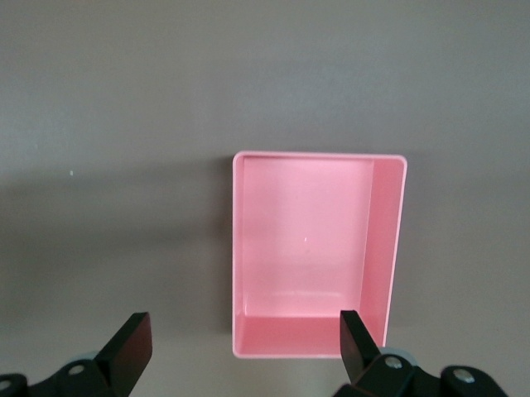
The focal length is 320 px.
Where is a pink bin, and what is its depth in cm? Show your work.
Position in the image: (314, 251)
Endpoints: (318, 357), (320, 153)
Span in the image = √((320 − 318)² + (357 − 153)²) = 204 px
Actual span ≈ 33.0 cm
Distance = focal length × actual span ÷ span in the image = 320 × 33.0 ÷ 204 = 51.8 cm
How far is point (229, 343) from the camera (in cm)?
60.6
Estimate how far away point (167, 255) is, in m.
0.564
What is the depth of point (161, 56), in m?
0.493
